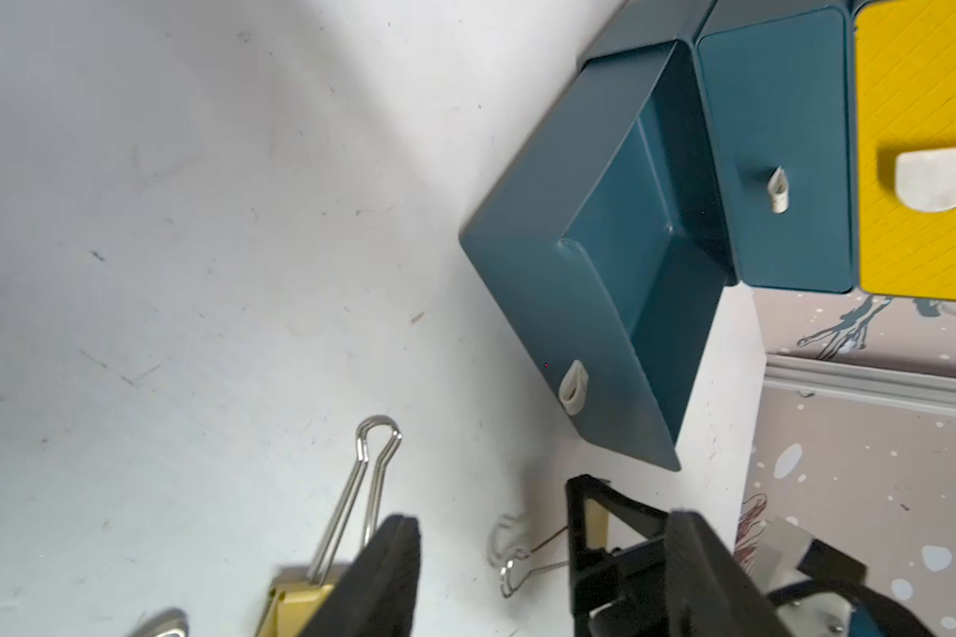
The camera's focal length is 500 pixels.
Q: Q: lateral offset of the pale yellow binder clip from the end effector's fingertips. In meters, please. A rough figure will do. Use a full sentence.
A: The lateral move that lines the hand up with the pale yellow binder clip is 0.09 m to the left.
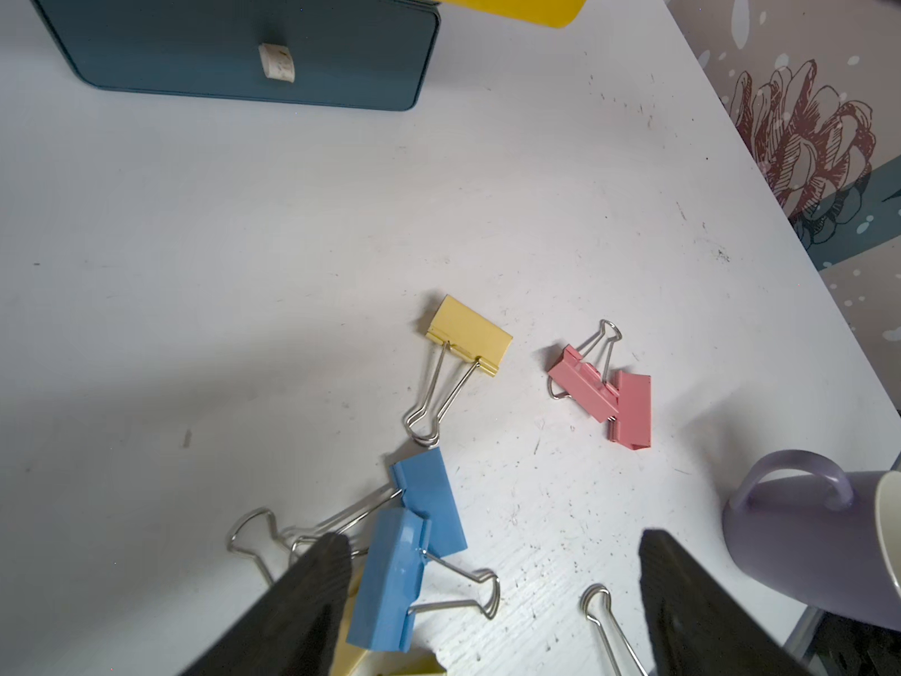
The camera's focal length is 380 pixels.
Q: Q: lateral offset of the yellow clip near <459, 327> from the end effector's fingertips. In meters, please. A rough figure will do. Use a full sentence.
A: The lateral move that lines the hand up with the yellow clip near <459, 327> is 0.02 m to the left.
